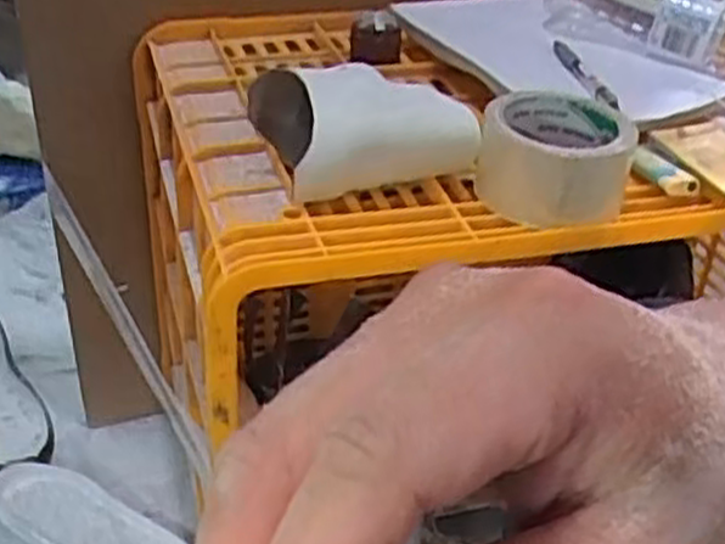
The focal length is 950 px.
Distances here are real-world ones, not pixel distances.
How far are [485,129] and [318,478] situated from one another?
1.663ft

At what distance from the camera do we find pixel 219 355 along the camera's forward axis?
1.876 ft

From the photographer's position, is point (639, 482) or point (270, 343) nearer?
point (639, 482)

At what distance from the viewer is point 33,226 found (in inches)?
55.81

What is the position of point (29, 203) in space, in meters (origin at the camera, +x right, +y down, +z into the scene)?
(-0.498, -0.102, 1.432)

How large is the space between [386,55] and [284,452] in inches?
27.55

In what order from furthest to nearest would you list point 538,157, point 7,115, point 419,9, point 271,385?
1. point 7,115
2. point 271,385
3. point 419,9
4. point 538,157

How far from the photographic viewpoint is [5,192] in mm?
1435

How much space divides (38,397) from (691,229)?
30.77 inches

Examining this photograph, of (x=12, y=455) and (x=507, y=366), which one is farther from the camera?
(x=12, y=455)

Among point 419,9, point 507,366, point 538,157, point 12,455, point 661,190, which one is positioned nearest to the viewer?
point 507,366

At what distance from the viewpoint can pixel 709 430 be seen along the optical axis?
178 millimetres

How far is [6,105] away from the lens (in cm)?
143.8

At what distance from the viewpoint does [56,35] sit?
857mm

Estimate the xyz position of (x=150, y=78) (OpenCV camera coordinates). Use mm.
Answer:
(-191, -174, 861)

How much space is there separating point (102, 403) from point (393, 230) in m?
0.611

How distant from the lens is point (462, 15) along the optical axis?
0.850 m

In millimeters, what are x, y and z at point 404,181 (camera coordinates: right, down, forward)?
(28, -60, 637)

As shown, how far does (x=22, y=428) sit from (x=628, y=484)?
1.004m

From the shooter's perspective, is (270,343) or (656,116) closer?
(656,116)

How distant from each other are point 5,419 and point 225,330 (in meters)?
0.620

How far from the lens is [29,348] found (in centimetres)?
118.7

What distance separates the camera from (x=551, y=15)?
2.932 feet
